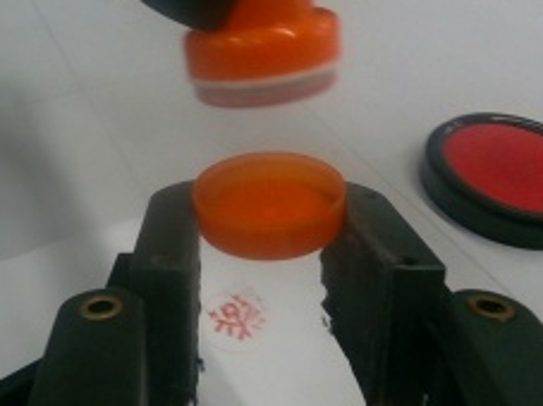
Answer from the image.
Let me know the depth of point (106,180). In millimetres, please. 205mm
Calculate the distance from point (482,371) to point (537,15). In millimetres, please. 350mm
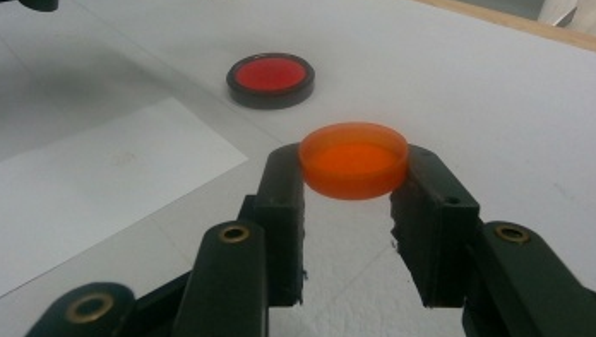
Let me know the depth of point (218,211). In millimetres, please. 205mm
Calculate the distance from point (579,77) to point (125,189). In millimetres, please. 356mm
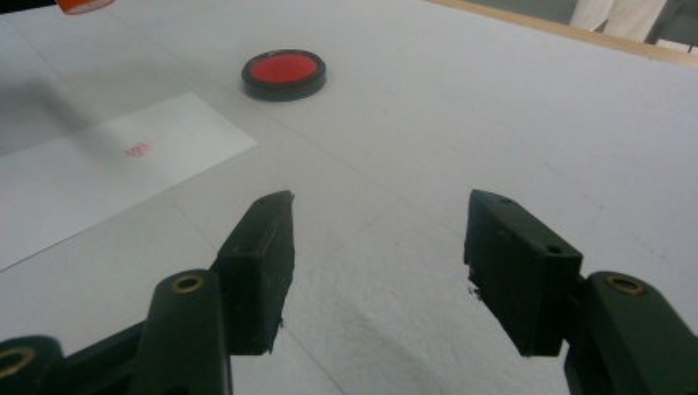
Let me know the depth of point (338,277). In millimetres, please. 164mm
Calculate the distance from point (338,277) to point (438,366). In millimetres, please. 56mm
